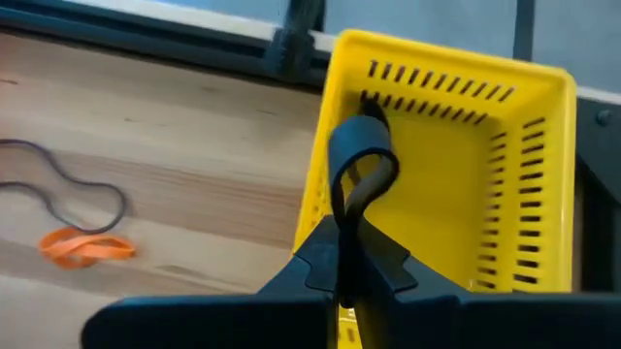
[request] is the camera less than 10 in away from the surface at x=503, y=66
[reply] Yes.
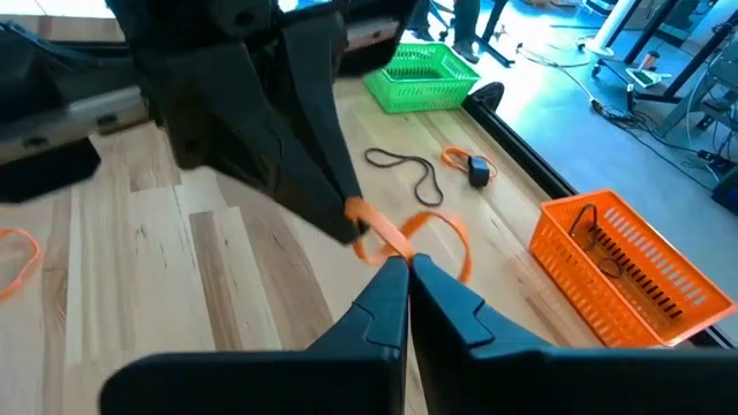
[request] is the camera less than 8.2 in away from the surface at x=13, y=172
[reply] Yes.
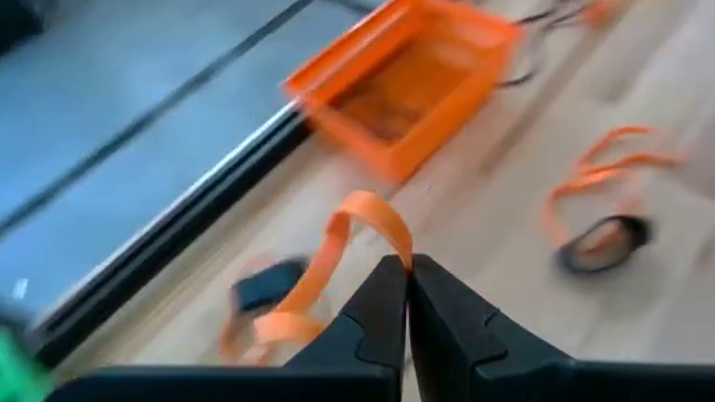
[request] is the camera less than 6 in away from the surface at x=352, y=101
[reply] No.
